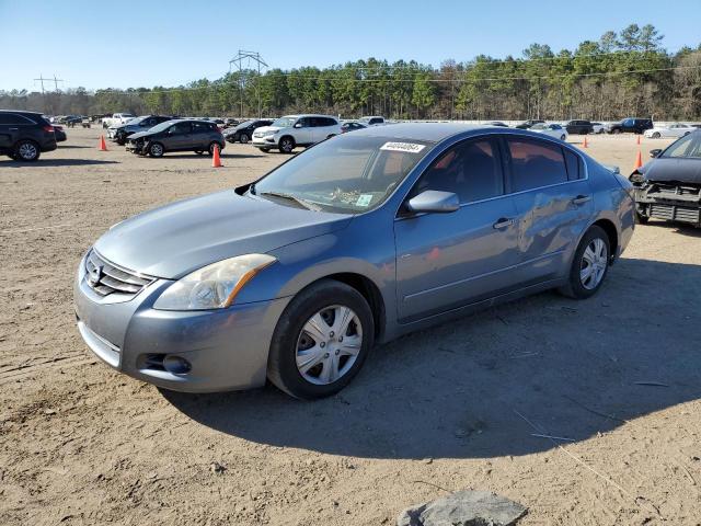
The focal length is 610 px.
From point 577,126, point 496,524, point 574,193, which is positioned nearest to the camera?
point 496,524

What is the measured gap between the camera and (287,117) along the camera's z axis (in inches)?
1156

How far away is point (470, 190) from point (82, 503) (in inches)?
127

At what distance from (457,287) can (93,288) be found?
241 cm

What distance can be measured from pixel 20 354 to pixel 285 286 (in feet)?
7.21

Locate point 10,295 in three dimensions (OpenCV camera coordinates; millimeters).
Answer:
(-3111, 296, 5543)

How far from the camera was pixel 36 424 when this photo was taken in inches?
133

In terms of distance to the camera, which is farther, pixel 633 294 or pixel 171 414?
pixel 633 294

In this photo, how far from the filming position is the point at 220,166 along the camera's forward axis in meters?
20.4

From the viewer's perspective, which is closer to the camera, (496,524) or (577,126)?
(496,524)

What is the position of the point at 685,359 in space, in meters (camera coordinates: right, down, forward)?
(2.42, 0.70, 4.38)

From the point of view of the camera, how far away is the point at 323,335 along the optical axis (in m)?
3.63

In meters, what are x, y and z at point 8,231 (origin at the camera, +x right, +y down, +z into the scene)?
(-4.81, -0.44, 8.51)

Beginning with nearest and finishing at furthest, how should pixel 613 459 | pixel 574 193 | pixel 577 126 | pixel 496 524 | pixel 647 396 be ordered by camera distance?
pixel 496 524 < pixel 613 459 < pixel 647 396 < pixel 574 193 < pixel 577 126

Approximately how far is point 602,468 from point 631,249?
550cm

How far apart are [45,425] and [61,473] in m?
0.53

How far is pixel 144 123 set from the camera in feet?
113

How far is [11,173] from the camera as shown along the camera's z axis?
659 inches

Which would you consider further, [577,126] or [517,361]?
[577,126]

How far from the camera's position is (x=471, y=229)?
440cm

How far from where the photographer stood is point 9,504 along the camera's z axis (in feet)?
8.91

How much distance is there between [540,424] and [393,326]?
43.5 inches

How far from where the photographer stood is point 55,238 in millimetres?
8102
